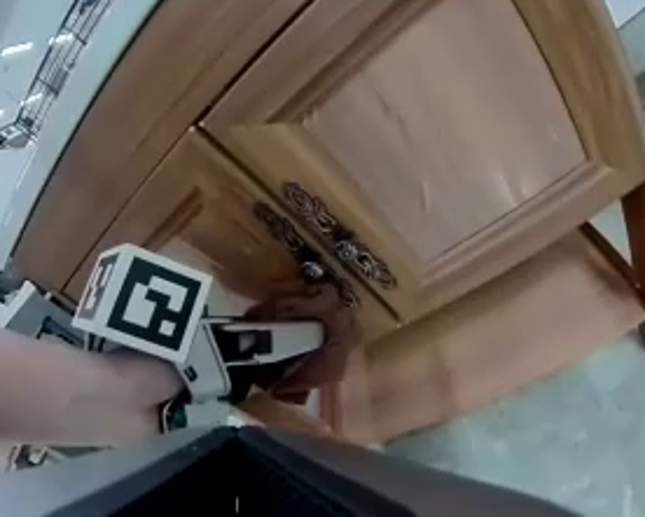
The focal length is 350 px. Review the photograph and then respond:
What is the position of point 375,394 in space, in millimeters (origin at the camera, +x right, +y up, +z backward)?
(105, -254, -653)

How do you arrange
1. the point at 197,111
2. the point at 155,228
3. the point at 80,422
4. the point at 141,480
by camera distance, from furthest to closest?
the point at 155,228 → the point at 197,111 → the point at 80,422 → the point at 141,480

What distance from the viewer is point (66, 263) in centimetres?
31.5

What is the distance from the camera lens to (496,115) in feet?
0.820

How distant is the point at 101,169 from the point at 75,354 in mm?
155

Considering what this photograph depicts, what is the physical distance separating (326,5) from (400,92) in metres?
0.078

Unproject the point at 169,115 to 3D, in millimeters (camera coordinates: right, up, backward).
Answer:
(-109, 107, -232)

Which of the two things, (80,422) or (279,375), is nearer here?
(80,422)

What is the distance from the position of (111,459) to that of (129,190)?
0.251 meters

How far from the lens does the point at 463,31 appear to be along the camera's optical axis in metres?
0.213

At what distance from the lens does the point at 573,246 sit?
55.5 cm

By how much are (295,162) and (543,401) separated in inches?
23.91

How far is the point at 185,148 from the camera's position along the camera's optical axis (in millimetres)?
249

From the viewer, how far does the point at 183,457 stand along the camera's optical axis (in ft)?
0.257

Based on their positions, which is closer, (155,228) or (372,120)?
(372,120)

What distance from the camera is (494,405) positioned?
2.039 feet

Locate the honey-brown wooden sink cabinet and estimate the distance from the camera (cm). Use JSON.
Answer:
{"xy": [435, 115], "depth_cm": 25.0}

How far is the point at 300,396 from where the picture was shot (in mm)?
320
